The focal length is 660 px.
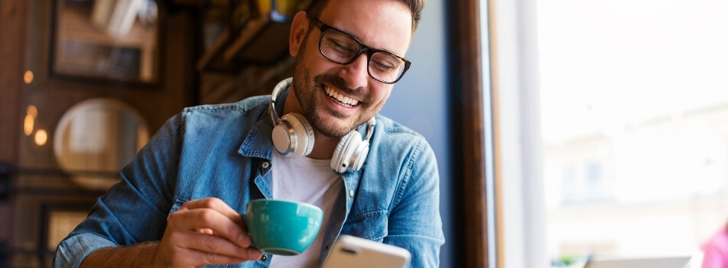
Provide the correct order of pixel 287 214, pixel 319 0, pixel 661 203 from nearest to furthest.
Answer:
pixel 287 214, pixel 661 203, pixel 319 0

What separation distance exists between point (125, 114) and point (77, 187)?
0.37 meters

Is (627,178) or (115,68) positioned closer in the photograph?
(627,178)

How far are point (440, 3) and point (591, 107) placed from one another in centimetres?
47

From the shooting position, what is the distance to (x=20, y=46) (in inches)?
106

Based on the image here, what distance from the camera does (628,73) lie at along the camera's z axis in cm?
115

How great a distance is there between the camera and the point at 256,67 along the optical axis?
238 centimetres

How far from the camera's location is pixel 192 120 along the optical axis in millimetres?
1271

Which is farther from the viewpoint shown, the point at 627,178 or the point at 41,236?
the point at 41,236

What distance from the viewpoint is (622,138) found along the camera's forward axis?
1138mm

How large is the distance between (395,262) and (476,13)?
0.77 meters

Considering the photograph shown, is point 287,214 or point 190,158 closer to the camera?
point 287,214

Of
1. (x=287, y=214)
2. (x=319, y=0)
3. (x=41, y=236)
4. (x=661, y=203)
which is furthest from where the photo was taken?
(x=41, y=236)

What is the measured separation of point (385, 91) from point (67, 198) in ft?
6.64

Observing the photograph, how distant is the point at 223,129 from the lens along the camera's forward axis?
129 centimetres

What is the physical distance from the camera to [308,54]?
3.99ft

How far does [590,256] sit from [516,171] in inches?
15.0

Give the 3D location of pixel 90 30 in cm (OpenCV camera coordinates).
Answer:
(-117, -45, 286)

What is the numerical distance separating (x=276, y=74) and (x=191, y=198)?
1.03 metres

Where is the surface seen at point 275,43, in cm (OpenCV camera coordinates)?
(-28, -28, 208)

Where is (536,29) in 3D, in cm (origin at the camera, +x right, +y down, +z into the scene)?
(35, -21, 136)

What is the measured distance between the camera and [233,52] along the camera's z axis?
225 centimetres

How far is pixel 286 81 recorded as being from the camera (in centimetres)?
135
